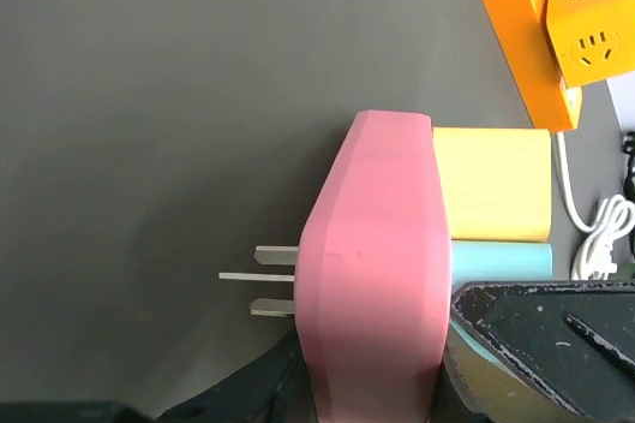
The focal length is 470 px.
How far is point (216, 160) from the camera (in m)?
0.15
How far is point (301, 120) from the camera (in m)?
0.18
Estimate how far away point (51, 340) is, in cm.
11.6
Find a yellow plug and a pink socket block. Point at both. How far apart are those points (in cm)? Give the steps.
Yellow plug: at (599, 13), depth ≈ 29.3 cm
Pink socket block: at (372, 281), depth ≈ 9.3 cm
Offset in the image plane ≈ 21.6 cm
Depth offset = 29.3 − 9.3 = 20.0 cm
Total distance = √(offset in the image plane² + depth offset²) = √(21.6² + 20.0²) = 29.4 cm
